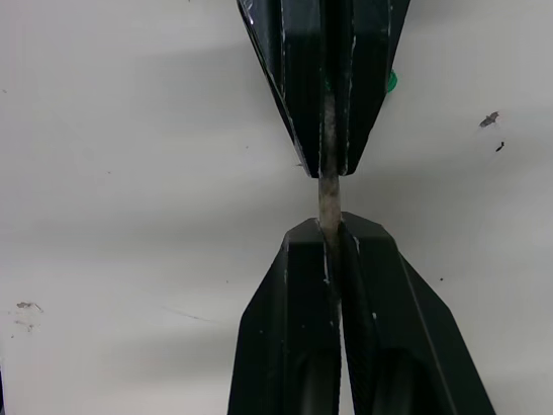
At what distance from the camera does the surface at (185, 201) appear? Tell me briefly.

Depth: 126 mm.

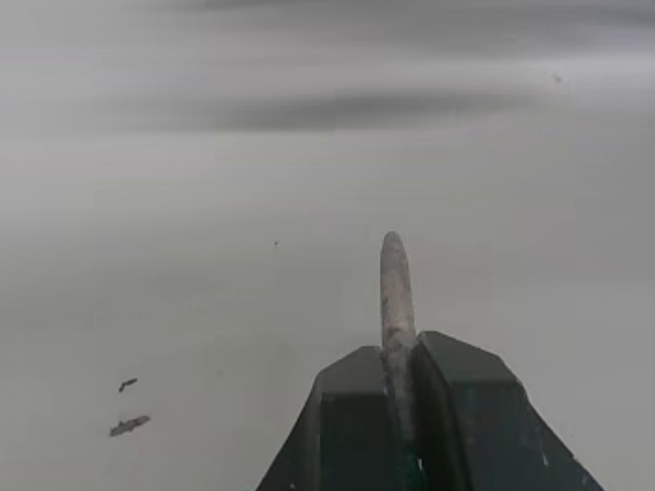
At what distance from the camera does the surface at (364, 350) appear? Tell me briefly.

Depth: 92 mm.

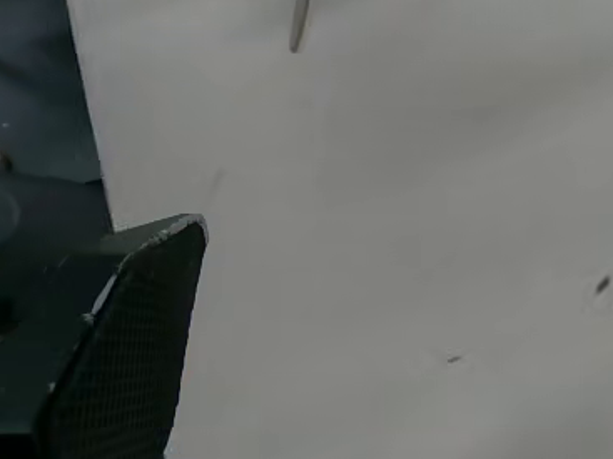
At what distance from the camera does the surface at (226, 0) appear? Tell me briefly.

Depth: 313 mm.

